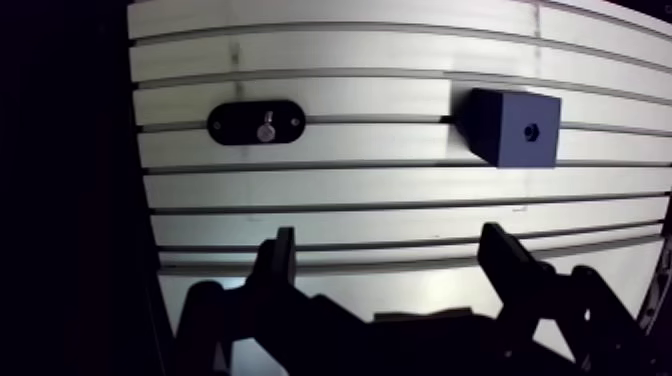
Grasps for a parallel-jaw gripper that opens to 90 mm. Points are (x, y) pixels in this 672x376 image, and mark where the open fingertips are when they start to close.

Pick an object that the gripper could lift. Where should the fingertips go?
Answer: [[482, 164], [511, 85]]

